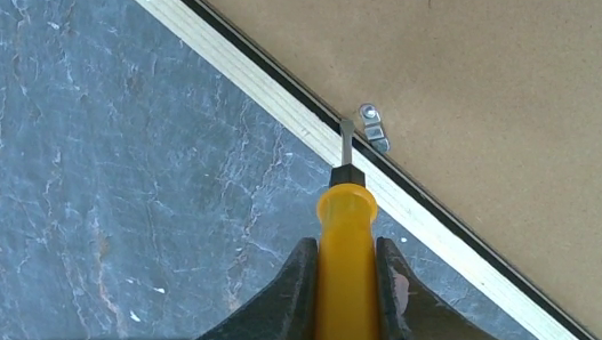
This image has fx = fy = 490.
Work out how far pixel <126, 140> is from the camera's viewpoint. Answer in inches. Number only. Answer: 11.3
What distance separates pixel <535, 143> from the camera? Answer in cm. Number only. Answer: 18.8
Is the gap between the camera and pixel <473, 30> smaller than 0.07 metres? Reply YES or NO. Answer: NO
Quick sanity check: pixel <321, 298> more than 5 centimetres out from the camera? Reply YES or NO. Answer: YES
